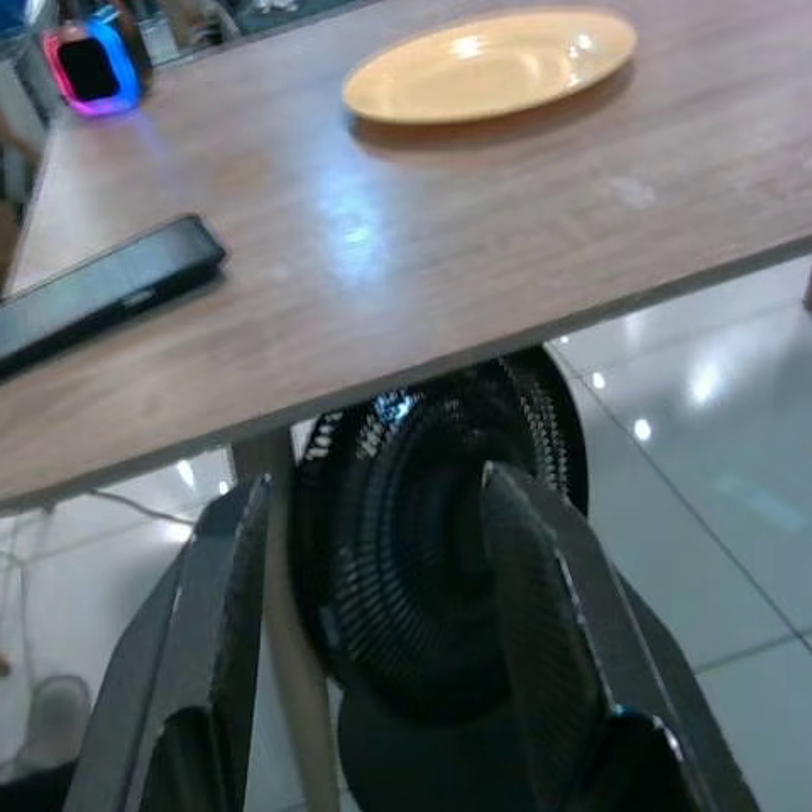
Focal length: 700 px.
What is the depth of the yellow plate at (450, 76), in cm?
47.9
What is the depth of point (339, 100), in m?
0.56
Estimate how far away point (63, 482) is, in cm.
29.1
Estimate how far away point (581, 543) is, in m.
0.08
